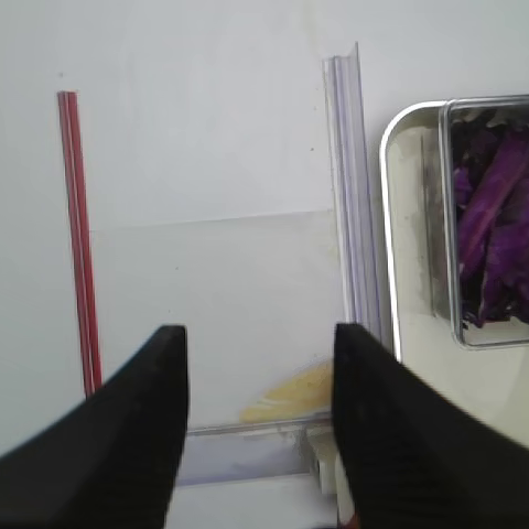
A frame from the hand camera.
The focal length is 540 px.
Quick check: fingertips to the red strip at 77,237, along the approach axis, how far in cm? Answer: roughly 20.6 centimetres
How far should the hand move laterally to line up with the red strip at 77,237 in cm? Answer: left 10.9 centimetres
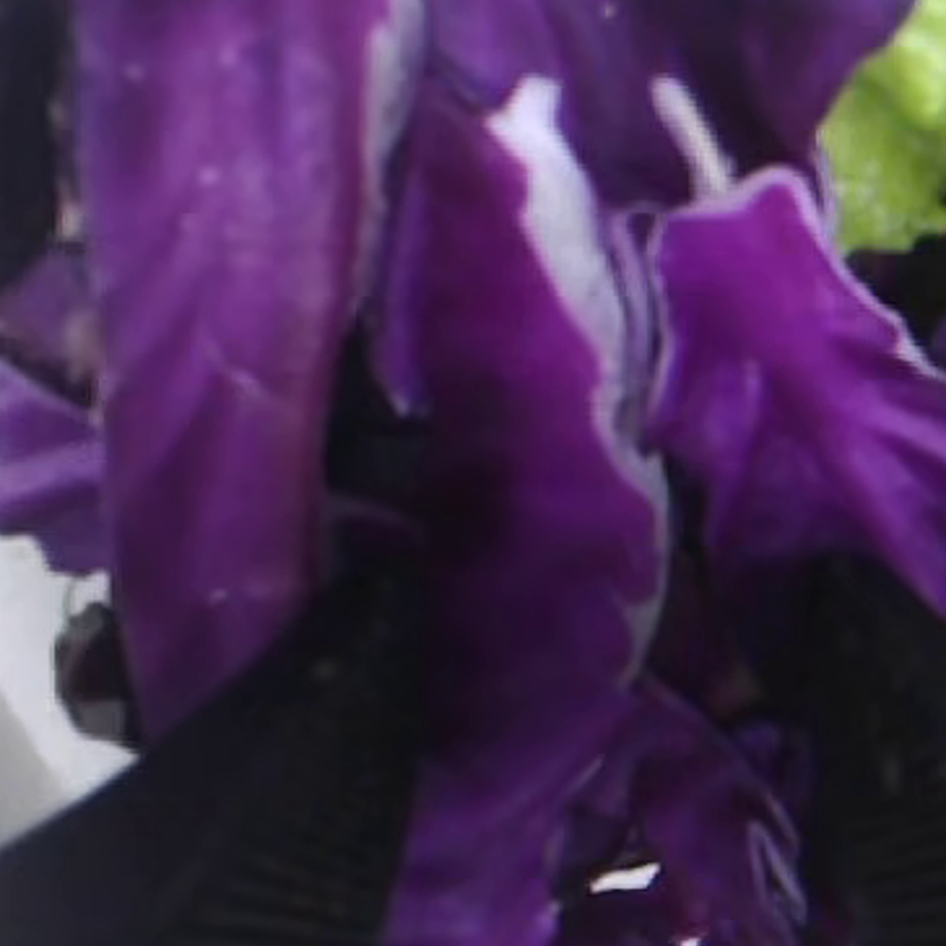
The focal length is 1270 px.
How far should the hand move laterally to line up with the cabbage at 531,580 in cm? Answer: left 0.8 centimetres
